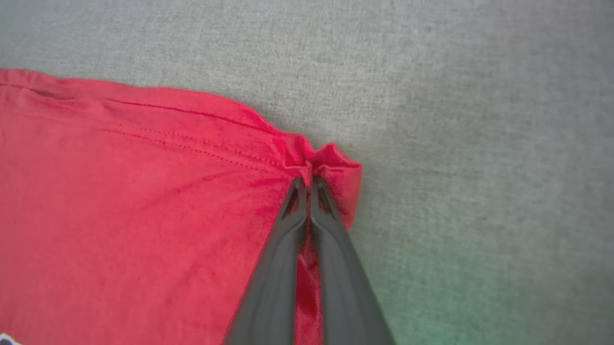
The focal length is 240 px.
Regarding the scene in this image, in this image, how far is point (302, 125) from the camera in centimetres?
12.4

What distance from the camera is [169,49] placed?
142 millimetres

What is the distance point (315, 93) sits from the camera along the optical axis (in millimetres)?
122

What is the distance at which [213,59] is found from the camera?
0.137 meters

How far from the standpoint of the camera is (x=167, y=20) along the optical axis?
142 millimetres

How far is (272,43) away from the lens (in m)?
0.127

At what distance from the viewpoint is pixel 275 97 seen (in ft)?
0.422

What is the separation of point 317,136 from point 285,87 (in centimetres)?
3.3

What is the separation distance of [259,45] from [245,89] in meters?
0.026

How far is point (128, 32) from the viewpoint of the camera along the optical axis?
14.6 centimetres

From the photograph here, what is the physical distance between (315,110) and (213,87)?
6.5 cm

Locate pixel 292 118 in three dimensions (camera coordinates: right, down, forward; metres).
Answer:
(-0.007, -0.028, 0.126)

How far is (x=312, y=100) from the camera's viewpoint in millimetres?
123

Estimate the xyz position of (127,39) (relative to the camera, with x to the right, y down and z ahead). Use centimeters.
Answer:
(-11.5, -8.4, 14.5)

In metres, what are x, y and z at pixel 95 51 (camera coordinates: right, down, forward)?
(-0.140, -0.079, 0.148)
